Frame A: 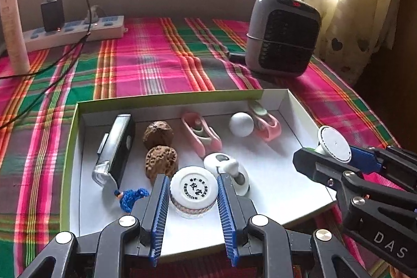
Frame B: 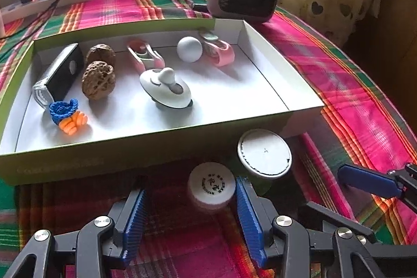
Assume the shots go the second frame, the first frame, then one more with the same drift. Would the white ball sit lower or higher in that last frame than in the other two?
lower
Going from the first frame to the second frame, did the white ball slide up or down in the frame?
up
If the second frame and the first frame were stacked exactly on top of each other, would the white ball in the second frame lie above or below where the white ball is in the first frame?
above
